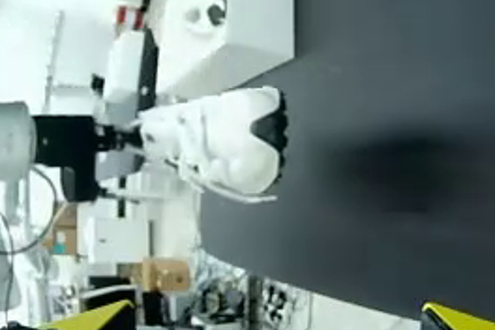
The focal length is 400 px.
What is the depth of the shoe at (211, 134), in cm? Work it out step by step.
True size ≈ 9.0 cm
Endpoints: (211, 96), (211, 190)
Apparent size = 190 − 96 = 94 px
Depth = focal length × true size / apparent size = 400 × 9.0 / 94 = 38.3 cm
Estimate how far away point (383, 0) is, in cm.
53.0
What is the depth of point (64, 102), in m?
3.785
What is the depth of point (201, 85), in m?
0.872
